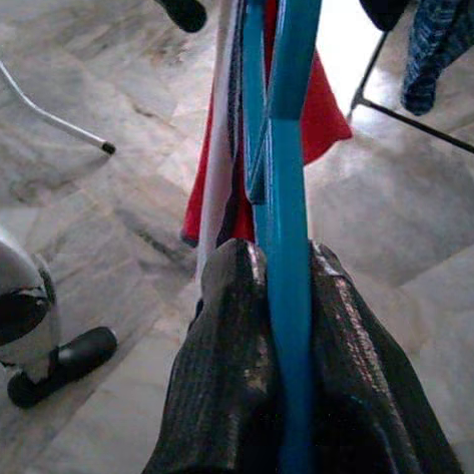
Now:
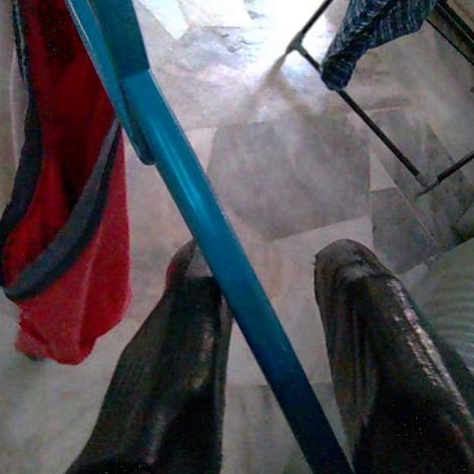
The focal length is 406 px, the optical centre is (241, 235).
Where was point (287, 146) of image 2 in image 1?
[382, 191]
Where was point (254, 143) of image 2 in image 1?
[349, 198]
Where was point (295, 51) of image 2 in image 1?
[359, 105]
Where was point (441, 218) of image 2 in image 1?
out of view
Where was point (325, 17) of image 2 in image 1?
[376, 68]
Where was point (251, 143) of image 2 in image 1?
[346, 198]
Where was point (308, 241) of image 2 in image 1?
[438, 276]
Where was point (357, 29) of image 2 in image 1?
[429, 52]
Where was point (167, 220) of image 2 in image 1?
hidden
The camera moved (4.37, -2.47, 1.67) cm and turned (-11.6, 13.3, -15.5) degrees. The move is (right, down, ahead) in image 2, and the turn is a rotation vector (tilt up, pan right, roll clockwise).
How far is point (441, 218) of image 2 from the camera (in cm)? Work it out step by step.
Same point in image 1: out of view, so can't triangulate
Depth by eye: about 104.4 cm
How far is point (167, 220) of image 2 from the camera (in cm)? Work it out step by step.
Same point in image 1: hidden, so can't triangulate
Depth by eye: about 77.6 cm
